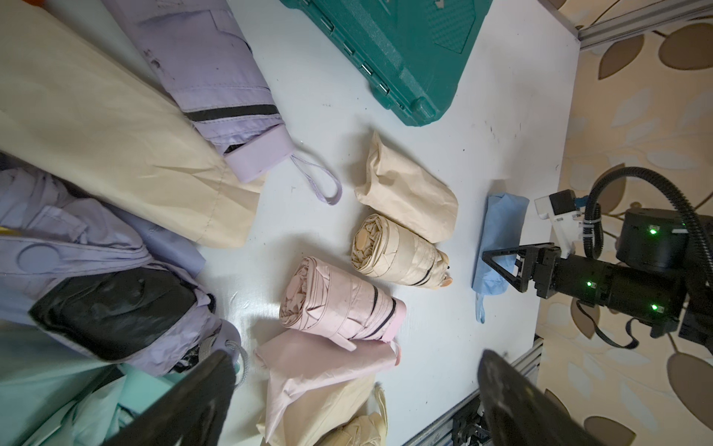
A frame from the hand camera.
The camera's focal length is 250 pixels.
distance the spot at (300, 179) and the spot at (254, 384)
Report lengths in centimeters. Tell me briefly.
Answer:
Close to 19.8 centimetres.
Can you tell how far the spot at (91, 147) is from the camera? Report lengths in centimeters. Answer in a sentence.
Answer:
The spot at (91, 147) sits about 14.3 centimetres away.
Of the two, the spot at (363, 103) and the spot at (546, 184), which is closest to the camera? Answer in a sentence.
Answer:
The spot at (363, 103) is closest.
